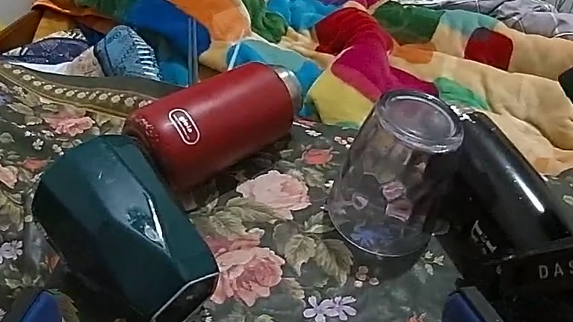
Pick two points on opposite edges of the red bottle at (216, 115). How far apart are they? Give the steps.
Real size ≈ 5.6 cm
Edges: (198, 83), (241, 159)
Apparent size = √((241 − 198)² + (159 − 83)²) = 87 px
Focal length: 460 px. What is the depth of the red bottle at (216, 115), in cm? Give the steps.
Distance from the camera = focal length × real size / apparent size = 460 × 5.6 / 87 = 29.6 cm
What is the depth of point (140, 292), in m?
0.191
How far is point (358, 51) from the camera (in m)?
0.578
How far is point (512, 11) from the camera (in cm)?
71.7
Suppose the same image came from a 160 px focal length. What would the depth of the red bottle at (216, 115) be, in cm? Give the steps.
Distance from the camera = focal length × real size / apparent size = 160 × 5.6 / 87 = 10.3 cm
